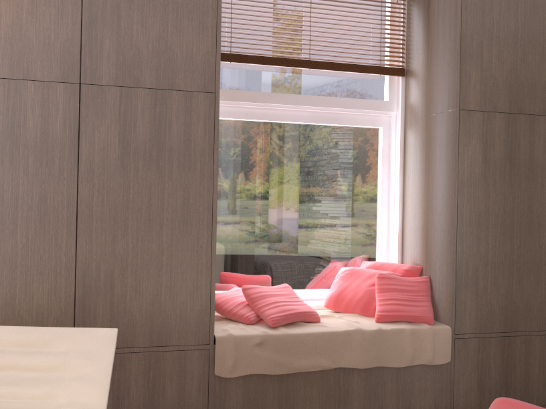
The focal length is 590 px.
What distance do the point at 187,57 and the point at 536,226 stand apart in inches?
91.2

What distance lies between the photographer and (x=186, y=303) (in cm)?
306

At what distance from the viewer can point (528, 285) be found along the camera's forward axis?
3659 millimetres

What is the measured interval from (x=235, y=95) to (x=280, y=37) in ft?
1.55

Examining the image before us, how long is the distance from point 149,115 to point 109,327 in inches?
42.7

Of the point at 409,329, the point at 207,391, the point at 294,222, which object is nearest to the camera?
the point at 207,391

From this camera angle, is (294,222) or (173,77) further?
(294,222)

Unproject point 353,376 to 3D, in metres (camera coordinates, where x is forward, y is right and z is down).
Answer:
(3.34, 0.45, 0.96)

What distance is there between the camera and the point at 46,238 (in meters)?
2.86

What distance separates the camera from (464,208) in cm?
352

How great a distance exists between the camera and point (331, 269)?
4.07m

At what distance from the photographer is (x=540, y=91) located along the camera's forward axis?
3667mm

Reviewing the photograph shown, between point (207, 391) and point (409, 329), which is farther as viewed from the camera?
point (409, 329)

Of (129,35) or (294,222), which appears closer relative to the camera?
(129,35)

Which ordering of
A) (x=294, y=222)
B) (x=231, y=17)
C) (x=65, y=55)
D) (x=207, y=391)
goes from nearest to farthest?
(x=65, y=55)
(x=207, y=391)
(x=231, y=17)
(x=294, y=222)

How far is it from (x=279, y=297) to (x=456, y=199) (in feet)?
3.88

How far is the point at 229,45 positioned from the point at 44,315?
195 cm

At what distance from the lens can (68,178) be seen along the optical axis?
2.89 meters

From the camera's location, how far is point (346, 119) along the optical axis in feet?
13.3

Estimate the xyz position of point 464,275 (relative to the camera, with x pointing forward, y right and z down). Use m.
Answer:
(3.53, 1.12, 0.42)

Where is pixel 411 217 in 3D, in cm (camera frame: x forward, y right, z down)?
(396, 92, 9)

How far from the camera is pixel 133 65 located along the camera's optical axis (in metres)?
2.97

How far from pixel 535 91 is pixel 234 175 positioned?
6.32 feet
